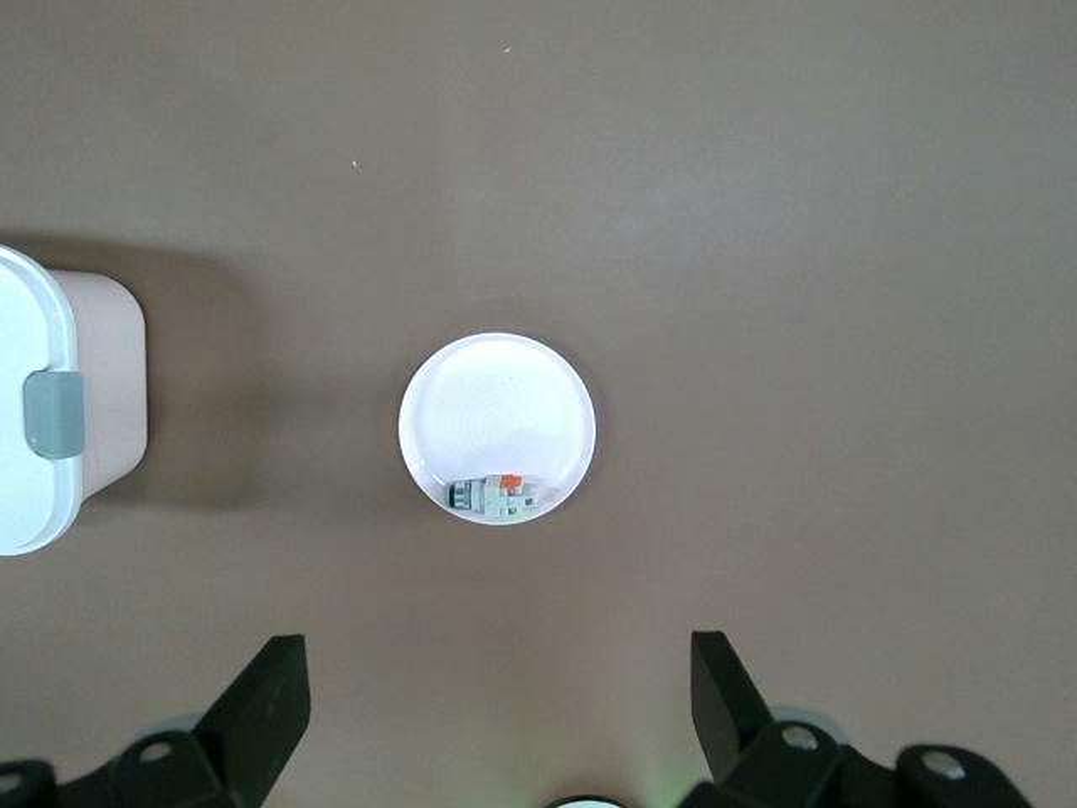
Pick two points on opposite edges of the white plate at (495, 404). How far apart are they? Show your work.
Real size ~ 18.3 cm
Edge pixels: (399, 429), (594, 429)
Size in pixels = 594 - 399 = 195 px
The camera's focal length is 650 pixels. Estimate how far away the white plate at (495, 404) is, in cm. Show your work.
Depth = focal length * real size / size in pixels = 650 * 18.3 / 195 = 61.0 cm
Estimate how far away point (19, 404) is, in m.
0.47
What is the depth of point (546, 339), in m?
0.61
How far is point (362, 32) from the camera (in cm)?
56.3
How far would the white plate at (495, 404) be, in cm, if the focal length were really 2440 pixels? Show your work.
Depth = focal length * real size / size in pixels = 2440 * 18.3 / 195 = 229.0 cm
